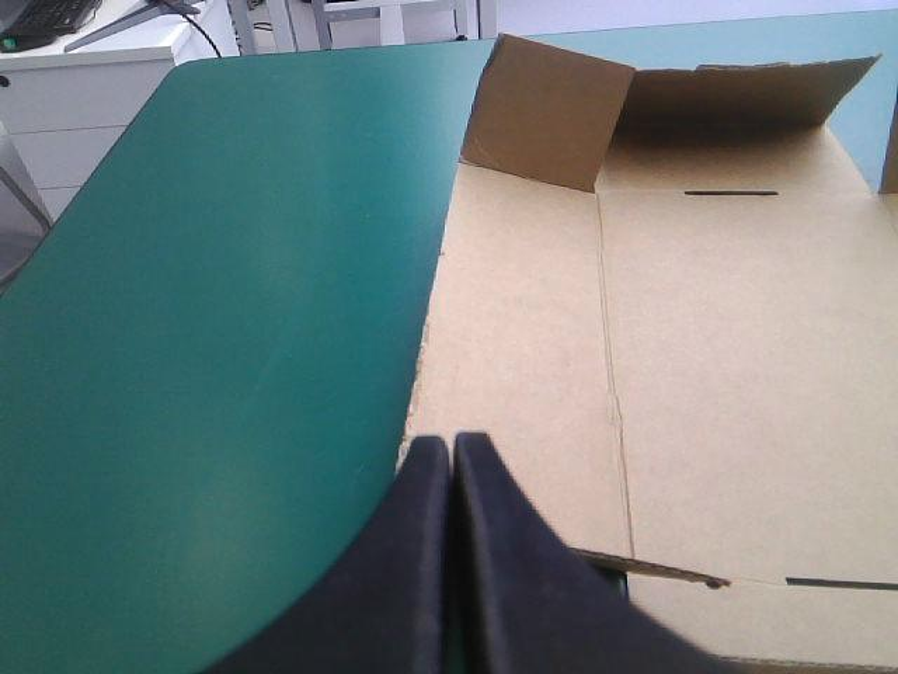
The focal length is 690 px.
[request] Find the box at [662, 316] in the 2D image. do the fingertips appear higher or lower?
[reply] In the 2D image, the fingertips appear lower than the box at [662, 316].
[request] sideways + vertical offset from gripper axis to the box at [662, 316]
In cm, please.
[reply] Move the gripper 13 centimetres right and 8 centimetres down.
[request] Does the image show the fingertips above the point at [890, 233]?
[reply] No.
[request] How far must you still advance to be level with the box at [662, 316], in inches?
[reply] 10 inches along the approach axis.
